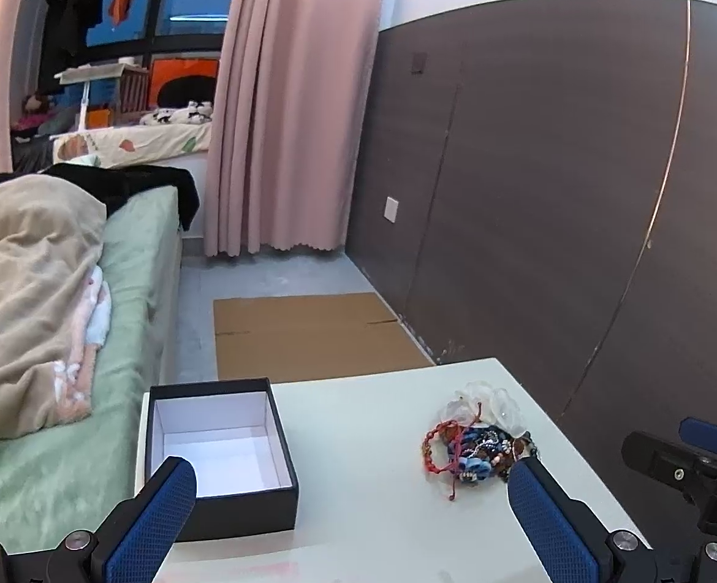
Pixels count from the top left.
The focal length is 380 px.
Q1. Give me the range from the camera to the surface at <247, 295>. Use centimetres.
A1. approx. 146.1 cm

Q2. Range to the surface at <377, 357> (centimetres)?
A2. approx. 122.4 cm

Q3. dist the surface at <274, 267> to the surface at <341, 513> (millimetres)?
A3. approx. 1544 mm

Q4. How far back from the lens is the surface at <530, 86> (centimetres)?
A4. approx. 79.4 cm

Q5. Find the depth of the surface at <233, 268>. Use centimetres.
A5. approx. 167.4 cm

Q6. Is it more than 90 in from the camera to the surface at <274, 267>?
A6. no

